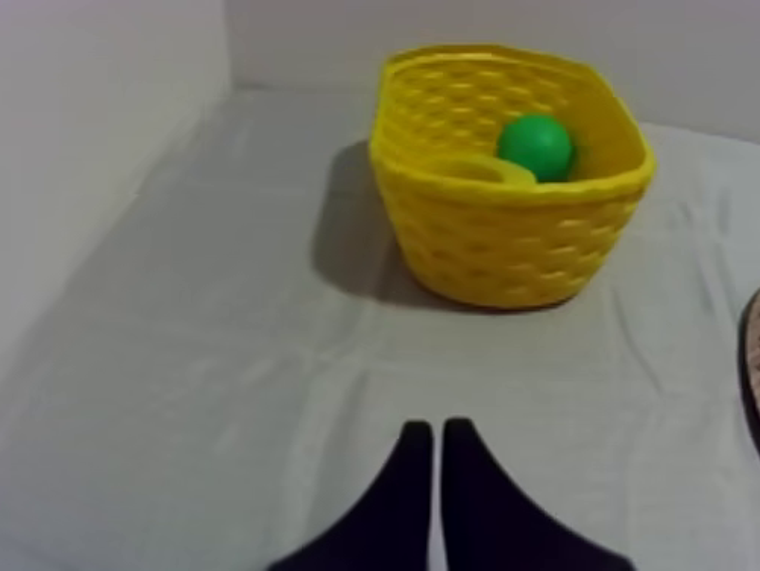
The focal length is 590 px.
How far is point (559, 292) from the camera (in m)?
0.405
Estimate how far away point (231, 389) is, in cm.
36.6
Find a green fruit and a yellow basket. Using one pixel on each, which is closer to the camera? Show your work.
Green fruit: at (534, 141), depth: about 49.2 cm
Yellow basket: at (505, 245), depth: about 35.8 cm
Compare the depths: 35.8 < 49.2
Answer: yellow basket
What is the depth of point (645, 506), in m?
0.301
